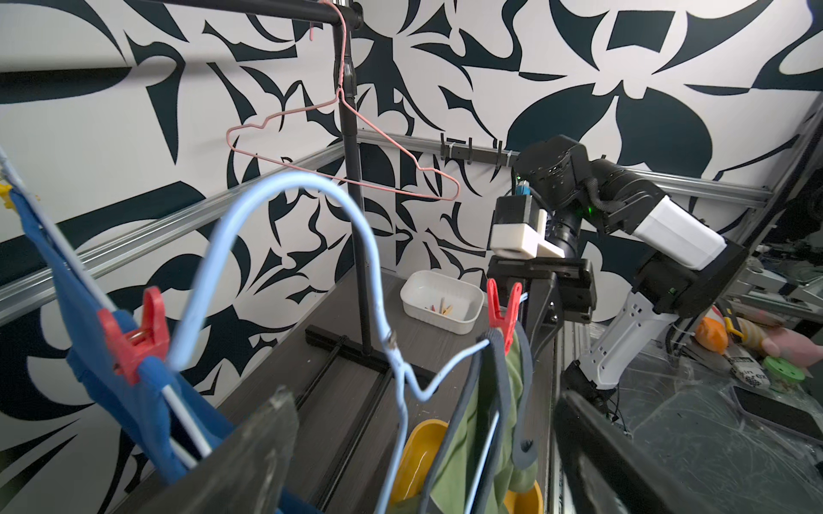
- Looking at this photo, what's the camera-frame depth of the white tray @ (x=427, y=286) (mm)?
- Approximately 976 millimetres.
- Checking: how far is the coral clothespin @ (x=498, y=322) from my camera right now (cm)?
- Approximately 23.0 centimetres.
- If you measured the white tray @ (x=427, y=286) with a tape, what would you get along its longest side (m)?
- Approximately 0.250 metres.
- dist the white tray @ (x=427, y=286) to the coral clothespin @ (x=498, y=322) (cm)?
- Approximately 74.9 centimetres.
